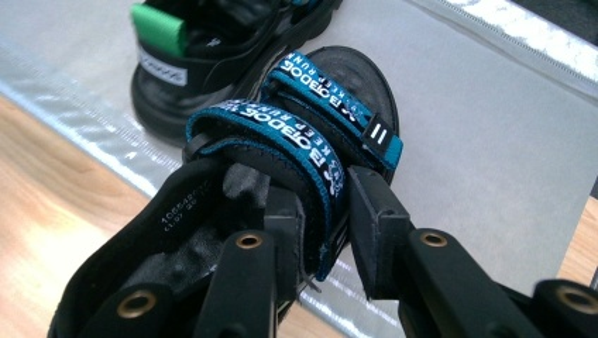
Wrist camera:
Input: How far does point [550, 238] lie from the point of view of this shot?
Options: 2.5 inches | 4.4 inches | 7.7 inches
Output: 7.7 inches
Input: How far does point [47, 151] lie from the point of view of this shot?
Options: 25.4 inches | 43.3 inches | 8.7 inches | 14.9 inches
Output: 14.9 inches
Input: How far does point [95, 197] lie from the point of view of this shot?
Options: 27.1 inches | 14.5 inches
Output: 14.5 inches
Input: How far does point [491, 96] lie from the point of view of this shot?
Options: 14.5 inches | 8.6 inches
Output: 8.6 inches
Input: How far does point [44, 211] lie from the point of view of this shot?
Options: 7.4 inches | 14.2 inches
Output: 14.2 inches
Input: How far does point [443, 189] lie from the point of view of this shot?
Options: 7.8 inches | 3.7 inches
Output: 7.8 inches
